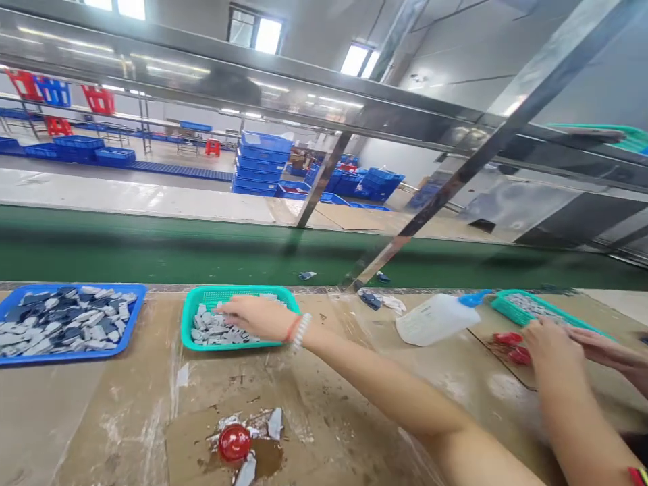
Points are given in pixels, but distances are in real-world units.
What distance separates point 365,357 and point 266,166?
1.988 m

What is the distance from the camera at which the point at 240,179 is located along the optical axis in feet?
6.421

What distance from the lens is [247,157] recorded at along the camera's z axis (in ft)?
5.777

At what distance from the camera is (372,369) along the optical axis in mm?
276

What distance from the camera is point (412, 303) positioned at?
0.679 metres

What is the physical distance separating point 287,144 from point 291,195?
0.599 m

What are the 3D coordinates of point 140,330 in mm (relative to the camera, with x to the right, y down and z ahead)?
(-317, 207, 302)

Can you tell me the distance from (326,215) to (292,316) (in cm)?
97.0

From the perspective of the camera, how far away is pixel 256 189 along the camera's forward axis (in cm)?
199.5

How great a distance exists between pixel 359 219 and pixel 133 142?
6006 millimetres

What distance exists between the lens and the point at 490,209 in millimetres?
1834

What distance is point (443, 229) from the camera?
1497 mm

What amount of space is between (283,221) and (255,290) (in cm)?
54.7

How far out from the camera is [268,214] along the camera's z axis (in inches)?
37.59

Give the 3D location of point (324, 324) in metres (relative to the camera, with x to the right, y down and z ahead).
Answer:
(-0.002, 0.235, 0.484)

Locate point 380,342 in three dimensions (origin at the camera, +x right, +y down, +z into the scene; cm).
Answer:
(11.3, 27.8, 50.5)

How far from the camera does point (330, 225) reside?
108.0 centimetres
